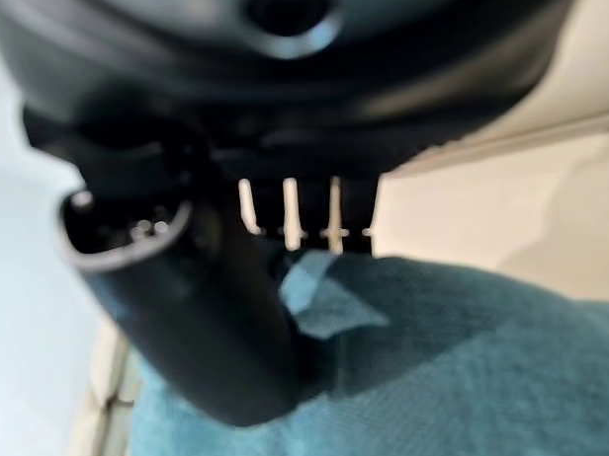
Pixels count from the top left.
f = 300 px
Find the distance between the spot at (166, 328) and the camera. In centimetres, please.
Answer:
Looks like 7.3cm.
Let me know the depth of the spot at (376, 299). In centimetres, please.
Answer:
About 10.6cm.
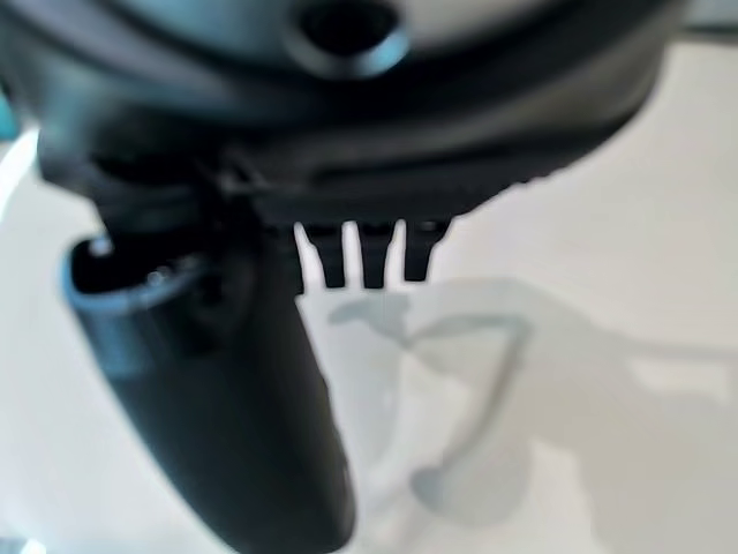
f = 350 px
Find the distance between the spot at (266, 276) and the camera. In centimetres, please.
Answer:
Looks like 7.0cm.
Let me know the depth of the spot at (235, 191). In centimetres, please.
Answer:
About 5.9cm.
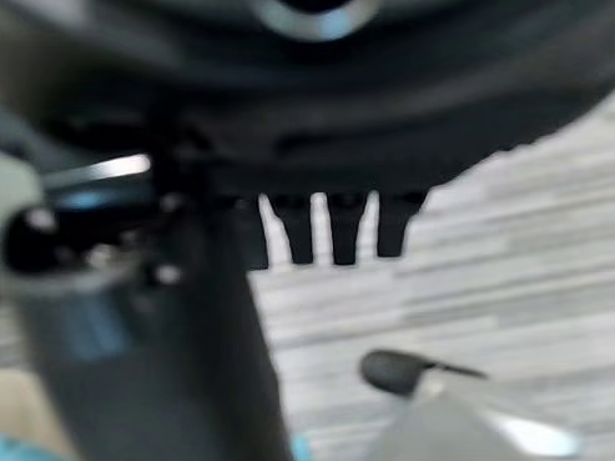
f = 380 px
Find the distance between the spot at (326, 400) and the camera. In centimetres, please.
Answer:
Looks like 58.1cm.
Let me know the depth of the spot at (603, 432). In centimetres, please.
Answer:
About 50.0cm.
